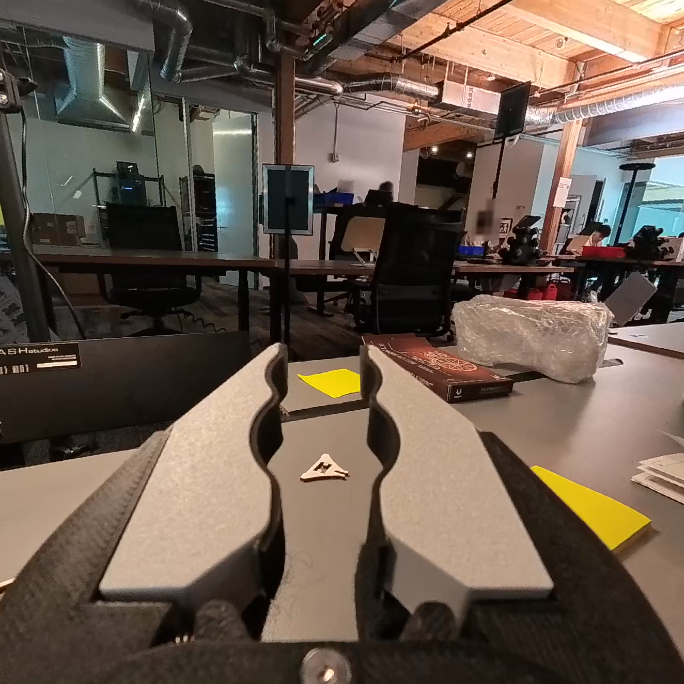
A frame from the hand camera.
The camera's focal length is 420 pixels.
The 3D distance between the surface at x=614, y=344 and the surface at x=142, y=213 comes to 2.95 metres.
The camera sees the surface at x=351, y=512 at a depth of 0.25 metres.
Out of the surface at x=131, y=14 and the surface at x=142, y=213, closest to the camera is the surface at x=142, y=213.
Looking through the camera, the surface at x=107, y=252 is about 2.19 metres away.
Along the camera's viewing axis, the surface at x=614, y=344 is 0.79 metres out.
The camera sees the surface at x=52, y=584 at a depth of 0.06 metres.
